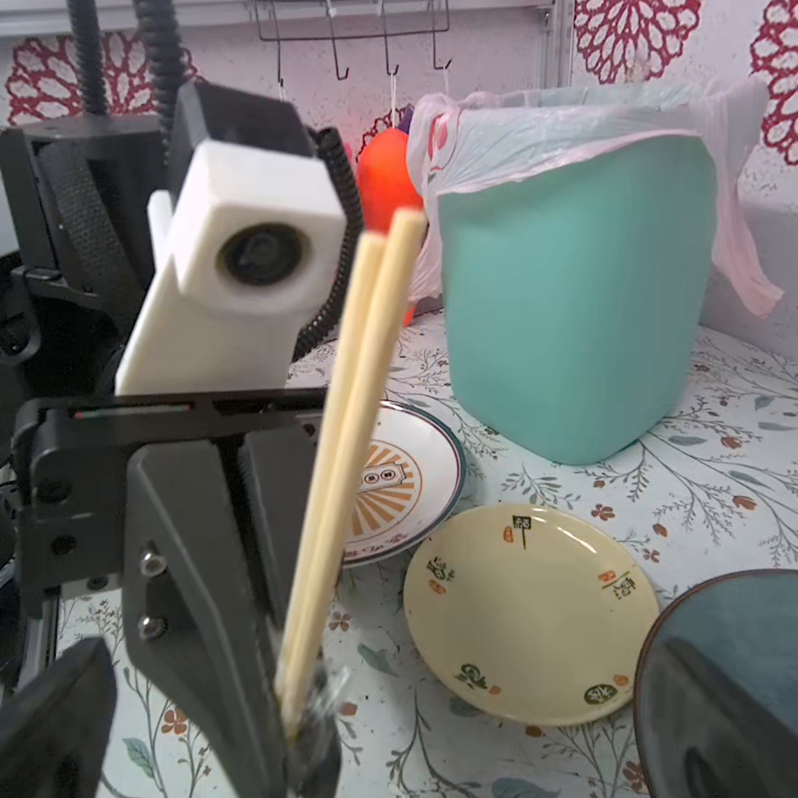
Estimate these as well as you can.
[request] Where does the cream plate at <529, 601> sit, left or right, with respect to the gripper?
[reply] right
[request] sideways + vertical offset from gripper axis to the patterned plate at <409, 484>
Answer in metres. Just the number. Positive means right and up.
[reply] 0.018, -0.201
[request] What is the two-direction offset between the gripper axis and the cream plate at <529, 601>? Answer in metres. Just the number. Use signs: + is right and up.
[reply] 0.093, -0.202
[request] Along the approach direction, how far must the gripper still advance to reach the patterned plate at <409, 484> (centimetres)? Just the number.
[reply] 30.3
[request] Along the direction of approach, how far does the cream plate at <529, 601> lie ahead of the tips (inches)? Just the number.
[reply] 7.6
